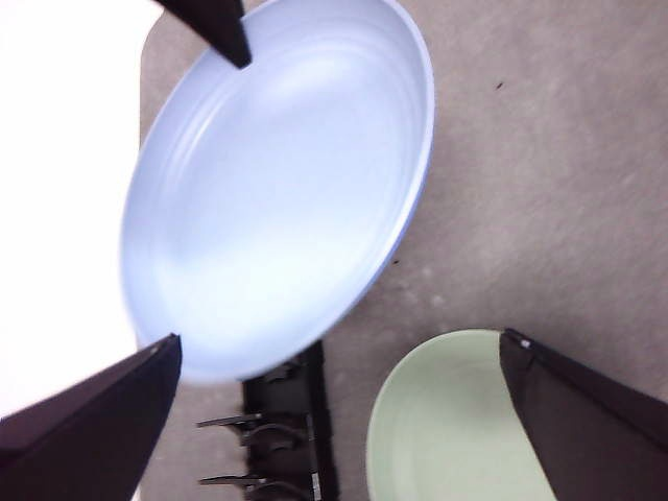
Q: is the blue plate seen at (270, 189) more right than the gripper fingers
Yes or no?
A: no
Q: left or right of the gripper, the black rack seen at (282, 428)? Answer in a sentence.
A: To line up with the black rack seen at (282, 428), the gripper must shift left.
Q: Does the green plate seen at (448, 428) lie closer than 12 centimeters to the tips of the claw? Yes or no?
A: no
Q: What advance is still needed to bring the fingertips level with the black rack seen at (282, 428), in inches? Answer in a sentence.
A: Ignoring sideways offset, the black rack seen at (282, 428) is ahead of the fingertips along the gripper's pointing direction by 9.6 inches.
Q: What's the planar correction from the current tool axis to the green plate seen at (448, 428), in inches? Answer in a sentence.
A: The sideways and vertical offset from the gripper's axis to the green plate seen at (448, 428) is 3.2 inches to the right and 7.1 inches down.
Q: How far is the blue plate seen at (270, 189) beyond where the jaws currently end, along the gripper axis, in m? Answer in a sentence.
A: In the gripper's forward direction, the gap from the tips to the blue plate seen at (270, 189) measures 0.152 meters.
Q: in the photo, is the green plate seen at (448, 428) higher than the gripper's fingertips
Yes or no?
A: No.
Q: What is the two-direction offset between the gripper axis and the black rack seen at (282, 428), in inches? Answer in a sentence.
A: In the end effector's frame, pointing the fingers straight at the black rack seen at (282, 428) calls for a shift of 2.2 inches to the left and 9.5 inches down.
